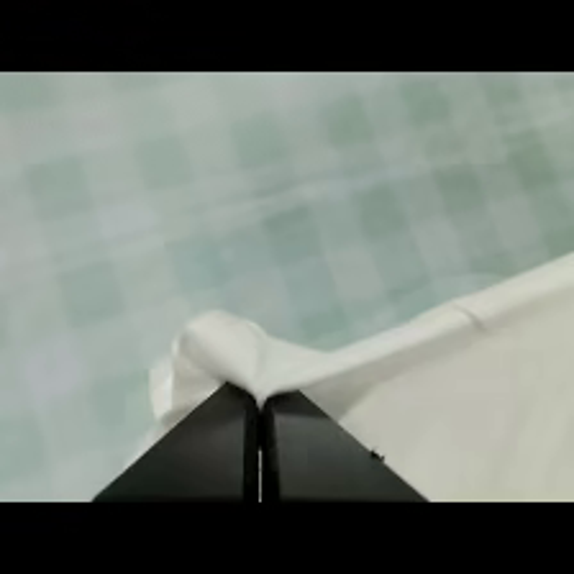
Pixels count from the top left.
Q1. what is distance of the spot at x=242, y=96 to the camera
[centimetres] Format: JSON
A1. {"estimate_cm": 47.6}

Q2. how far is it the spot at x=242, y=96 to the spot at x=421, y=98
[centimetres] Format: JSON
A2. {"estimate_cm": 15.3}

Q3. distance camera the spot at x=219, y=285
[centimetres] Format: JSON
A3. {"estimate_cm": 44.4}

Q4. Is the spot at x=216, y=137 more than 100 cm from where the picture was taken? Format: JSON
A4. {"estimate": false}

